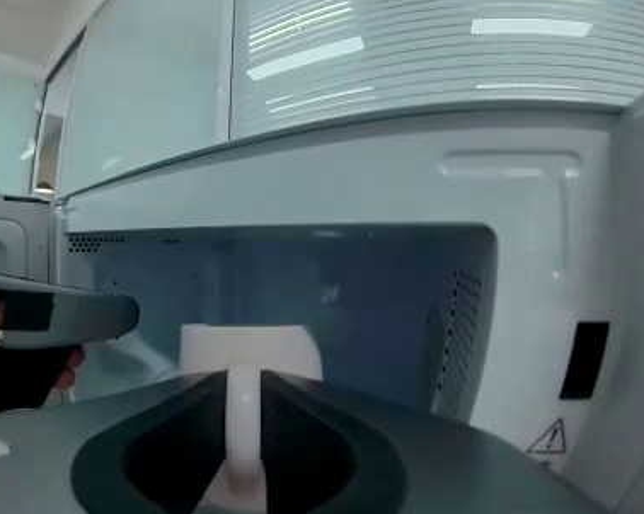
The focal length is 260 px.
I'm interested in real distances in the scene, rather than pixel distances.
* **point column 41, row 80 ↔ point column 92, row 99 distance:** 1678 millimetres
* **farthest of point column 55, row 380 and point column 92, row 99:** Point column 92, row 99
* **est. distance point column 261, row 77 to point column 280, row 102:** 92 millimetres
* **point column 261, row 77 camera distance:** 486 millimetres
